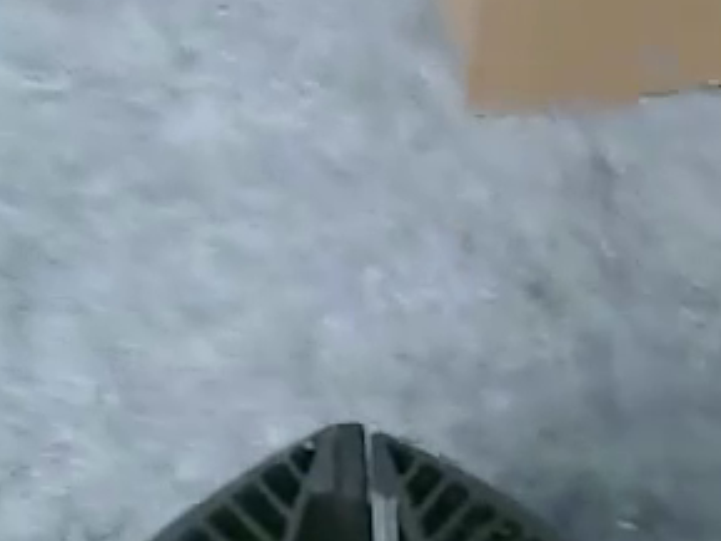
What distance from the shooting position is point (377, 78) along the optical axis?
10.92 inches

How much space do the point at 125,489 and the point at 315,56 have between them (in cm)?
11.6

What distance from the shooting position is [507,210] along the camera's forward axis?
10.20 inches

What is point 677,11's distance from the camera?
245 mm

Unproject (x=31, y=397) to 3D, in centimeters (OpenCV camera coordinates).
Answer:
(-6.8, 2.6, 23.9)

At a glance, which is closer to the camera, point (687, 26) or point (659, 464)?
point (659, 464)

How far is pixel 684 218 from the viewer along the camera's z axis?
0.258 metres

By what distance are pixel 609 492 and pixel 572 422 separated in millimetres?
16

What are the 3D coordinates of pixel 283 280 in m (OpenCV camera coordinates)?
(-0.017, 0.002, 0.251)

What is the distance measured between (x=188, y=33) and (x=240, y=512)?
0.191 meters

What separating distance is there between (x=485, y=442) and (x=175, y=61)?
0.122 meters

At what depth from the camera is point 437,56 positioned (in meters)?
0.281

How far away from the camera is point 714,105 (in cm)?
27.3

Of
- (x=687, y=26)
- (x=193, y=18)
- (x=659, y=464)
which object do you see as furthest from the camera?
(x=193, y=18)

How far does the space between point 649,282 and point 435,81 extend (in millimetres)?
74

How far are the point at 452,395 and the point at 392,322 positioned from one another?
2.1 centimetres

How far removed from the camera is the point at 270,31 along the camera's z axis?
28.5 cm

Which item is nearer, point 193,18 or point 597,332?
point 597,332

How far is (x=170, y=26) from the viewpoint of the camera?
0.285 meters

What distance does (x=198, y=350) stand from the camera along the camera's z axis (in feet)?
0.799

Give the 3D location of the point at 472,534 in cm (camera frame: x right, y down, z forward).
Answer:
(1.1, 2.6, 11.1)

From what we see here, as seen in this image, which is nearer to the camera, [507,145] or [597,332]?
[597,332]

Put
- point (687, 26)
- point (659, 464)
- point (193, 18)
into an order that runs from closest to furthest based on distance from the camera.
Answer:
point (659, 464) → point (687, 26) → point (193, 18)
